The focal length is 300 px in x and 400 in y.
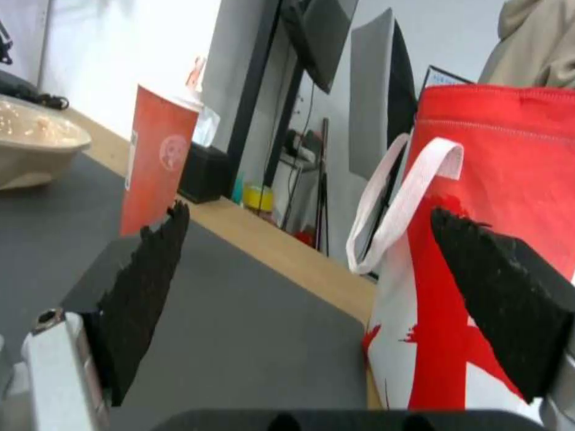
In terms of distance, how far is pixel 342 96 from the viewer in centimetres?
269.1

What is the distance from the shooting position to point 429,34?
2.332 metres

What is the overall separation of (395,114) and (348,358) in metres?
1.362

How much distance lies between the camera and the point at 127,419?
26.0cm

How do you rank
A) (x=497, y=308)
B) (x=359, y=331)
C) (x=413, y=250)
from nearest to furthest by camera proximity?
1. (x=497, y=308)
2. (x=413, y=250)
3. (x=359, y=331)

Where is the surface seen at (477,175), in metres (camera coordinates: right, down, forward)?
(0.150, -0.024, 0.234)

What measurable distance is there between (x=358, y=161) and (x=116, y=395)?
6.250ft

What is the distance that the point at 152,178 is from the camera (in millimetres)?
386

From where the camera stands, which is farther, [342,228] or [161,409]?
[342,228]

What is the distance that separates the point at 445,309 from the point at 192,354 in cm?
27.2

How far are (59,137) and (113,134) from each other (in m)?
0.429

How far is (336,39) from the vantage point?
1389 millimetres

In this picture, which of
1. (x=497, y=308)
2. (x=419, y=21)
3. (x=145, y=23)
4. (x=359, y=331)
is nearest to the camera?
(x=497, y=308)

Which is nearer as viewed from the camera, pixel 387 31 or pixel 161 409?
pixel 161 409

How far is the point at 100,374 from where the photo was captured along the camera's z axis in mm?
78

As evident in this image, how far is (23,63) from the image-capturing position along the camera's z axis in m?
0.932

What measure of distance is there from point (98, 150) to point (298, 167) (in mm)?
1265

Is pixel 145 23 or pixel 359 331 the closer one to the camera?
pixel 359 331

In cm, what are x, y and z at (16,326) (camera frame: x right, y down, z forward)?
(-25.9, 8.0, 28.3)

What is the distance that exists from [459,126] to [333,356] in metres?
0.317

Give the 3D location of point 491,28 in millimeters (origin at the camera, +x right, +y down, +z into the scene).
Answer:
(1554, -1071, 2244)

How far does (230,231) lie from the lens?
0.684 m

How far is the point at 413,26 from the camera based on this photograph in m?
2.355
